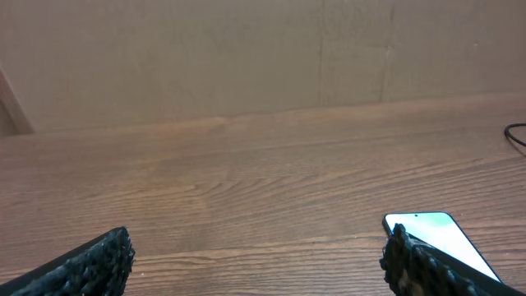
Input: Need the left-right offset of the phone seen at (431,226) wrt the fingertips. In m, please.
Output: 0.185 right
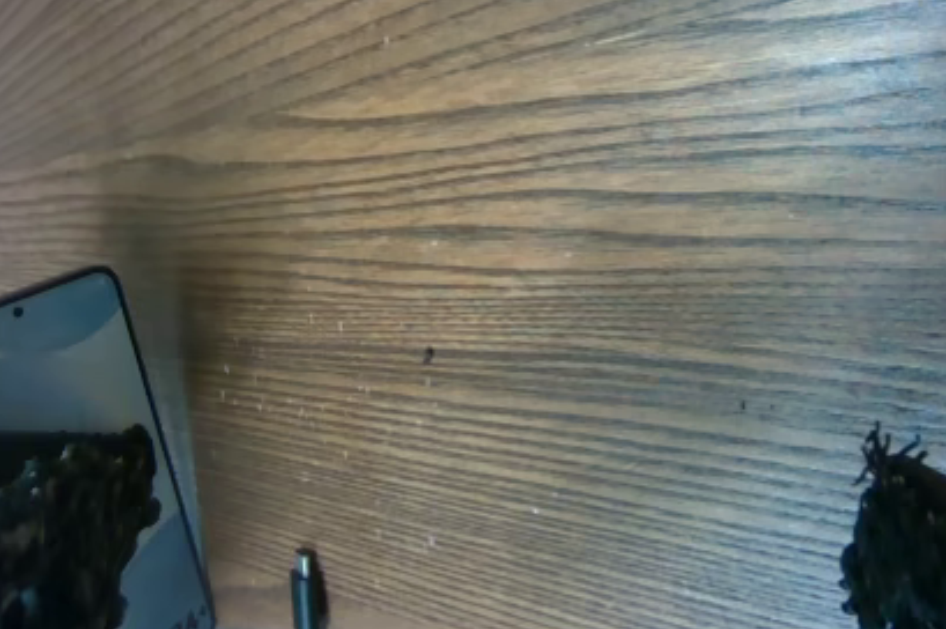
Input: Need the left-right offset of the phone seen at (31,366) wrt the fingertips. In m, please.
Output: 0.148 left
